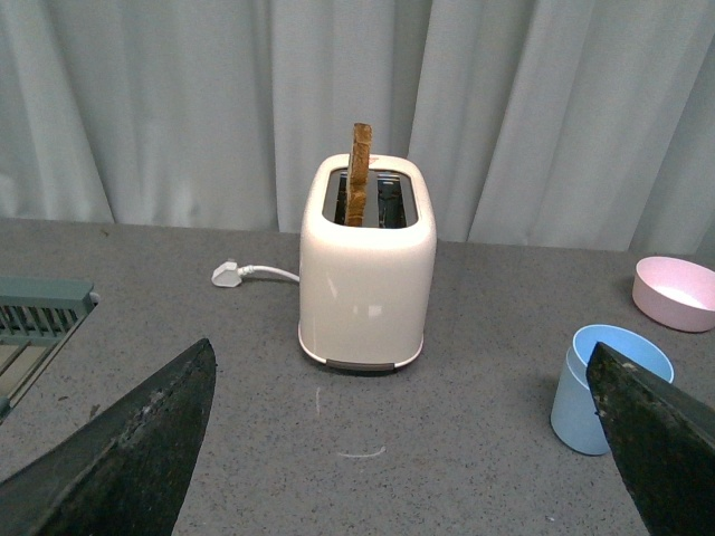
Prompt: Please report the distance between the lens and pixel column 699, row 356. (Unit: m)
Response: Roughly 0.521 meters.

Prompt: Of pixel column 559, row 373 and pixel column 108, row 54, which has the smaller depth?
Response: Pixel column 559, row 373, it seems.

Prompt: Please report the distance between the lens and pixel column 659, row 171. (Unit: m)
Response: 0.659 meters.

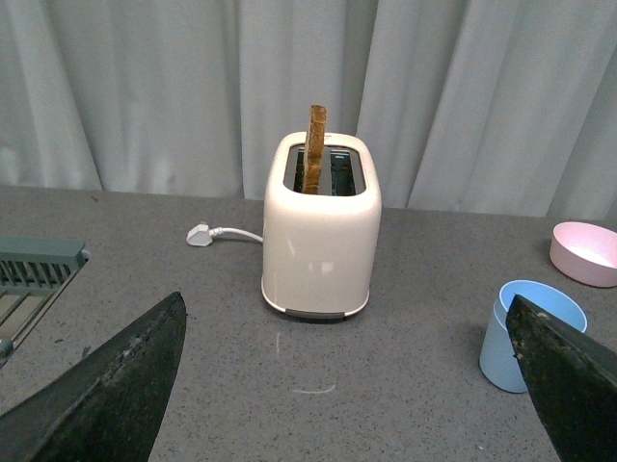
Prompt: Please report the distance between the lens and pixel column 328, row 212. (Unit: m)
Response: Roughly 0.384 meters.

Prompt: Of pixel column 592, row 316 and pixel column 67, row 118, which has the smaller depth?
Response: Pixel column 592, row 316, it seems.

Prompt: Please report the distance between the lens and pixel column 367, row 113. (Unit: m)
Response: 0.595 meters.

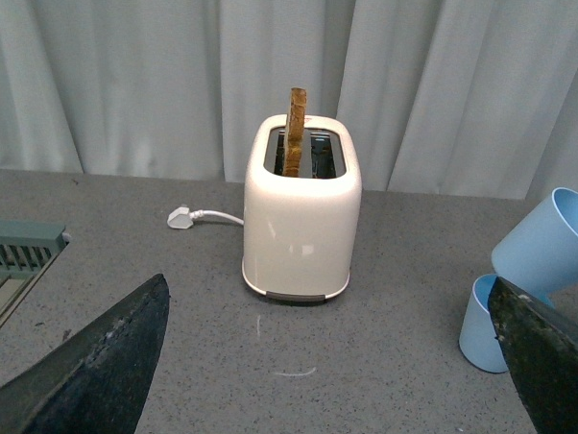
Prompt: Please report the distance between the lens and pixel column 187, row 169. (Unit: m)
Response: Roughly 0.714 meters.

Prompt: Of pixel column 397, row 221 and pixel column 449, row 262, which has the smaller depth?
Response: Pixel column 449, row 262, it seems.

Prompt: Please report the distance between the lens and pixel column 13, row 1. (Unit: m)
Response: 0.553 meters.

